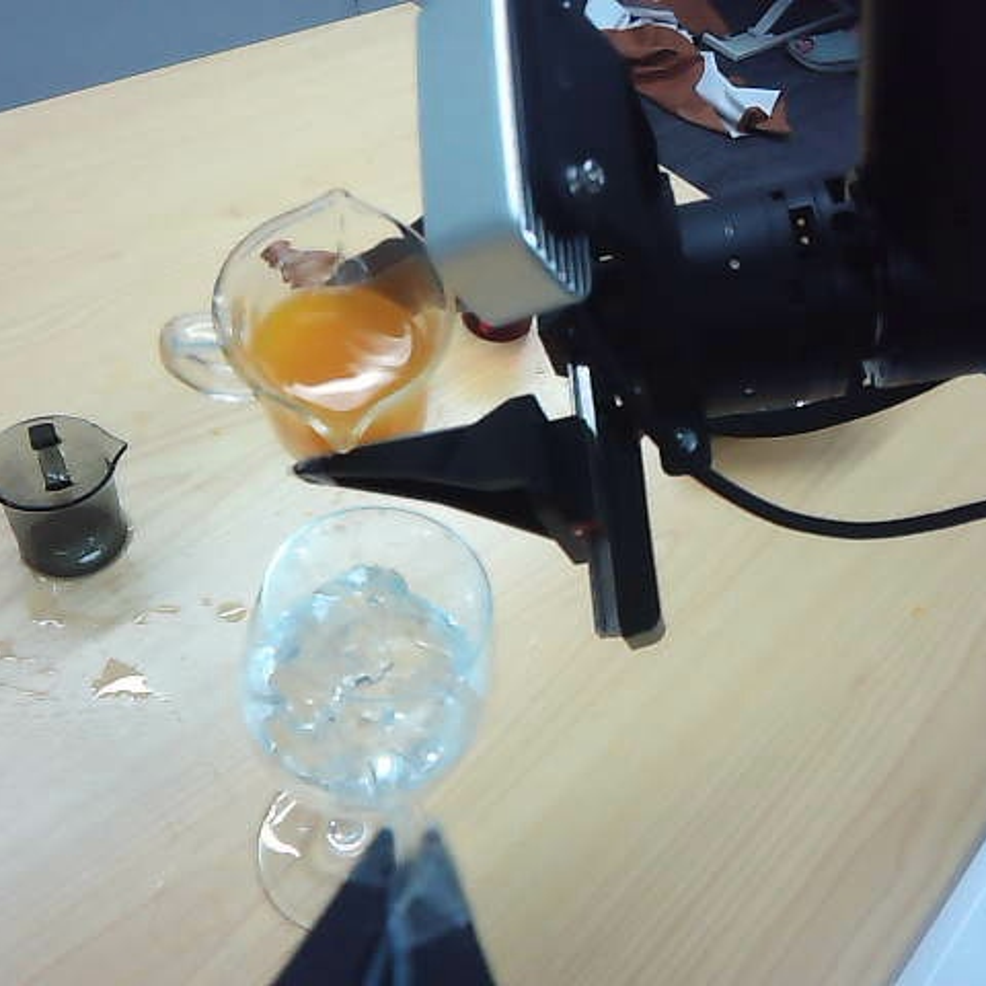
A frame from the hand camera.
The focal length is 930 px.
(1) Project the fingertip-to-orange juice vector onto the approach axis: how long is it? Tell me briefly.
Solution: The orange juice: 0.162 metres.
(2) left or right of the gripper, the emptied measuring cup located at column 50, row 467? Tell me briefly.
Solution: Left, that's it.
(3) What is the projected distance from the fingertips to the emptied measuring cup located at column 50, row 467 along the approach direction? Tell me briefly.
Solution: Around 0.351 metres forward.
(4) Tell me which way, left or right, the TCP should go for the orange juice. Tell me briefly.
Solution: Left, no doubt.
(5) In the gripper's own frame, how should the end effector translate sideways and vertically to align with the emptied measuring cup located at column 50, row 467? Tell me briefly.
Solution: It's 0.217 metres left and 0.136 metres down.
